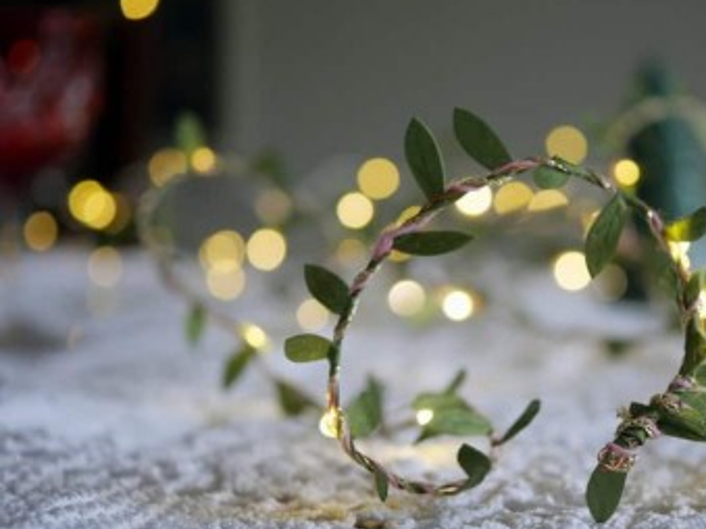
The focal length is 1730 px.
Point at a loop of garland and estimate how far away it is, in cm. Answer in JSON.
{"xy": [598, 253], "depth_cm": 44.3}
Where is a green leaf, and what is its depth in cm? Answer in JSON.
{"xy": [604, 234], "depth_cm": 44.4}
